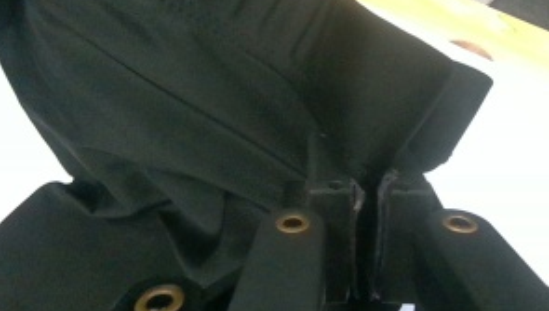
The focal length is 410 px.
measured depth of the spot at (218, 170) ... 13.3 cm
the spot at (265, 183) vs the spot at (423, 265) nearer ... the spot at (423, 265)
the spot at (423, 265) to the spot at (492, 151) dist ... 20.8 cm
true distance the spot at (265, 183) to the spot at (373, 28) ... 5.5 cm
